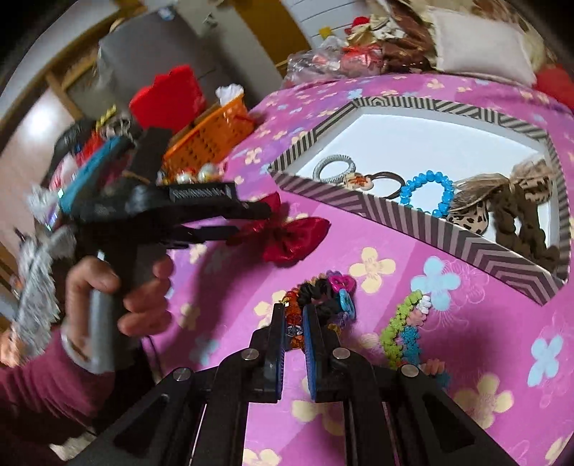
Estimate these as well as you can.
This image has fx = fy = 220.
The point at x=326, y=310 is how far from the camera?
14.1 centimeters
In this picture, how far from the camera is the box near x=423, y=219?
13.2 centimeters
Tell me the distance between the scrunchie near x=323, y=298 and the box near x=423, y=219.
9.2 centimeters
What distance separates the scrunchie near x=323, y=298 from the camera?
15.5 centimeters
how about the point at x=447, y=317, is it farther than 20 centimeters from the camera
no
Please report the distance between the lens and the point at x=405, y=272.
15.1 centimeters
